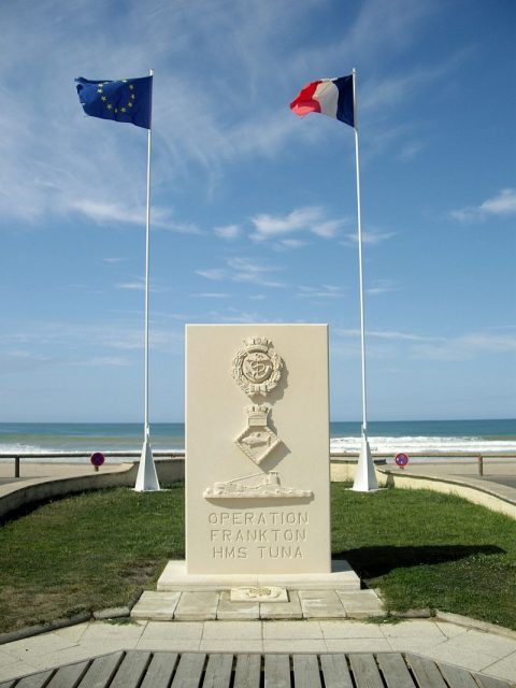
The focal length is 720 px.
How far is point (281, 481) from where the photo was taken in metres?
7.24

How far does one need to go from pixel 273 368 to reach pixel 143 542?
3679 mm

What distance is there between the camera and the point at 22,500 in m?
12.5

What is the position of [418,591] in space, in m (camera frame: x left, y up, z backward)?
(-1.50, -2.31, -6.68)

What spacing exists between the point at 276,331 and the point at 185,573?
8.54 feet

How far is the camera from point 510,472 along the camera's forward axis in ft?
73.6

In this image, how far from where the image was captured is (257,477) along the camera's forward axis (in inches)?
285

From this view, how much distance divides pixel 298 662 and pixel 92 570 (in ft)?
11.3

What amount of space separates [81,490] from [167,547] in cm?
644

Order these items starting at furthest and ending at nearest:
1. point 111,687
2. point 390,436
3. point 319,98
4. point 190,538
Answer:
point 390,436, point 319,98, point 190,538, point 111,687

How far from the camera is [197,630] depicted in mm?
5730

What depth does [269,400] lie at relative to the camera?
23.8 feet

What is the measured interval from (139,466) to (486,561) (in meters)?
9.62

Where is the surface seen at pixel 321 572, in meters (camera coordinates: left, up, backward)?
(-0.64, -2.30, -7.19)

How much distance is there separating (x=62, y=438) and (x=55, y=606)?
228ft

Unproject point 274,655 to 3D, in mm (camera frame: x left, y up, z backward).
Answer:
(-119, -2227, -5117)

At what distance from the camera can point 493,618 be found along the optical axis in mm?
5820

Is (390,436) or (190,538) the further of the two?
(390,436)

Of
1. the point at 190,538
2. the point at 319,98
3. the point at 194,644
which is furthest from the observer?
the point at 319,98

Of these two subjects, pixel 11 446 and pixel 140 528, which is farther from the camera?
pixel 11 446

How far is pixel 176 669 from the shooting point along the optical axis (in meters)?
4.84

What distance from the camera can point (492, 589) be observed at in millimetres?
6770

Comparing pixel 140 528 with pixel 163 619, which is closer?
pixel 163 619
